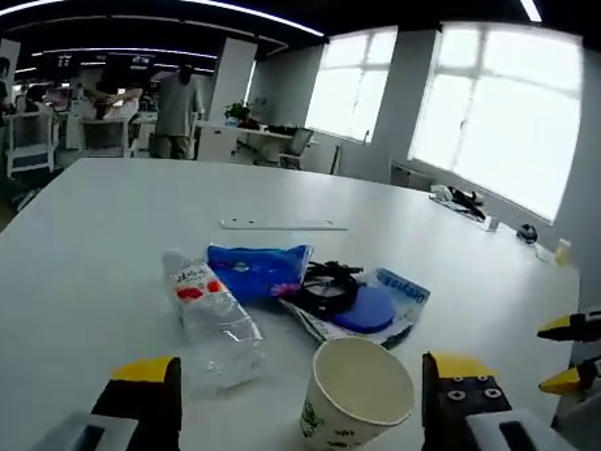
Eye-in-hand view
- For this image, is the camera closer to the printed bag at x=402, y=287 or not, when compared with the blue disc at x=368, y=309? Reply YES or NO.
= NO.
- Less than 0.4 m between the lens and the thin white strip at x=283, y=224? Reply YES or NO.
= NO.
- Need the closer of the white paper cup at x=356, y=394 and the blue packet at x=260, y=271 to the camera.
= white paper cup
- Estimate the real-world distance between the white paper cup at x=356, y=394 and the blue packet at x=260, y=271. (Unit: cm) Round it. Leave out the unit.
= 20
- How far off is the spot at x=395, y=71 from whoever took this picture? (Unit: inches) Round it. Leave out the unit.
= 118
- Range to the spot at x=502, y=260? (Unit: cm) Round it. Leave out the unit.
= 74
